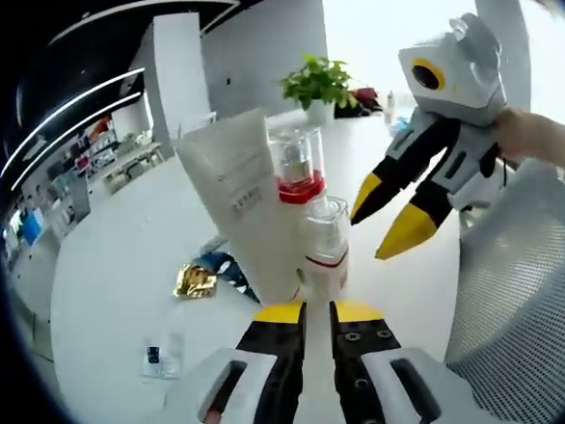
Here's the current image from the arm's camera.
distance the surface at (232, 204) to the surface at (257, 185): 2.1 centimetres.
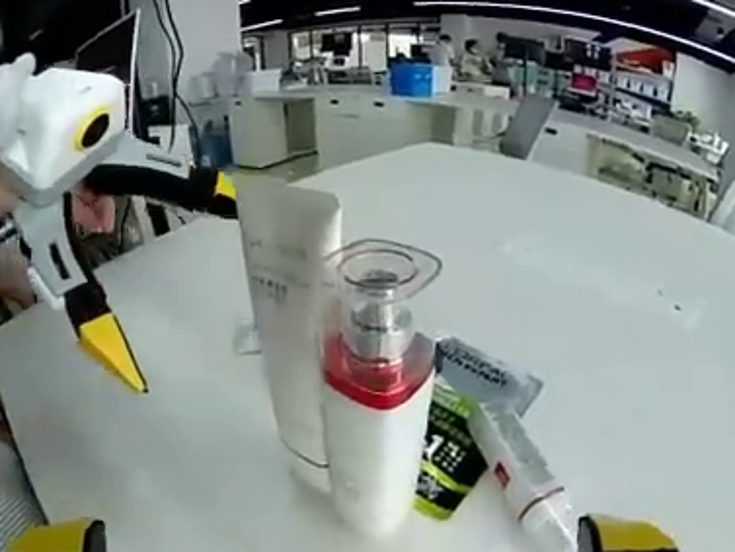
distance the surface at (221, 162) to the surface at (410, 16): 346.9 centimetres.
